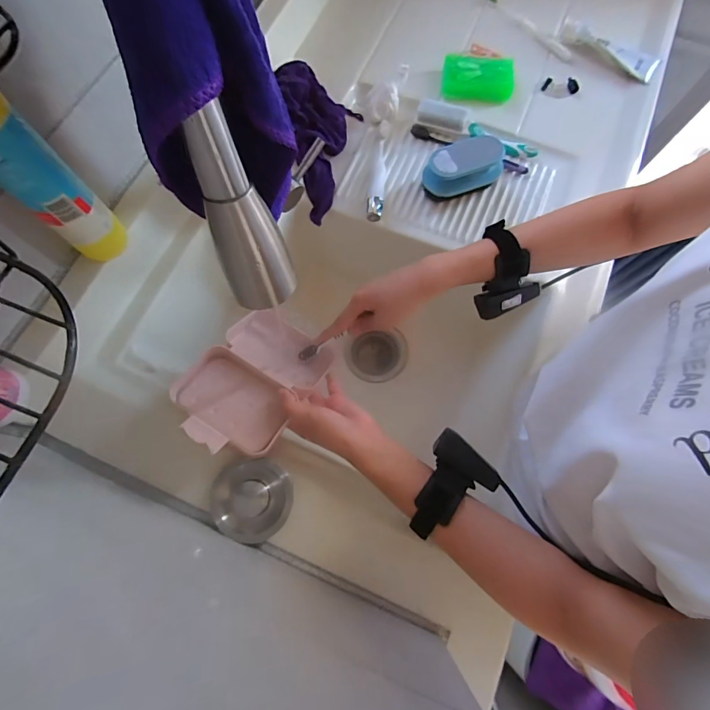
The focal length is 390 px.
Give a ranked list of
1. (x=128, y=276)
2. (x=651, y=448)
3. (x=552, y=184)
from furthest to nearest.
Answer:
(x=552, y=184)
(x=128, y=276)
(x=651, y=448)

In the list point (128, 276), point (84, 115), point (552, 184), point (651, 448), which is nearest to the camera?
point (651, 448)

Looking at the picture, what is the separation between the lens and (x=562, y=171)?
1.919 feet

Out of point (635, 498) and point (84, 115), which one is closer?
point (635, 498)

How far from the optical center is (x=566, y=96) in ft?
2.017

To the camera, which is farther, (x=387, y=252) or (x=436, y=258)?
(x=387, y=252)

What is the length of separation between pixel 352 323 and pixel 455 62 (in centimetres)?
45.8

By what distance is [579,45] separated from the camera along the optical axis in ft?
2.076

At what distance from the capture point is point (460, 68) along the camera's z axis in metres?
0.596

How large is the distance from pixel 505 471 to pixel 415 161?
457mm

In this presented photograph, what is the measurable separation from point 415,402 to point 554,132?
47.3cm

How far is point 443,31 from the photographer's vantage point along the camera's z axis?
0.672 metres

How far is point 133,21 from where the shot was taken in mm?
150

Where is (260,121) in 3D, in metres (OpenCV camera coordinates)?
(-0.049, -0.122, 0.203)

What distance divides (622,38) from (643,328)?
0.661 m

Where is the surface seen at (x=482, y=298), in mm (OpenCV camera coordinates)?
(151, -67, 462)

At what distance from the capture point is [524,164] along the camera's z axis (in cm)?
58.2

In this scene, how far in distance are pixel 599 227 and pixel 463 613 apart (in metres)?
0.416

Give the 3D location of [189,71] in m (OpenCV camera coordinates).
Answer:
(-0.068, -0.117, 0.161)

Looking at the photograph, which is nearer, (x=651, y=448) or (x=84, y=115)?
(x=651, y=448)

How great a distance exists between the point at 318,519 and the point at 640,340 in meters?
0.339

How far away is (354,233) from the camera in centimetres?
68.0

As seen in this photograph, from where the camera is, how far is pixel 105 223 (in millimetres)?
422
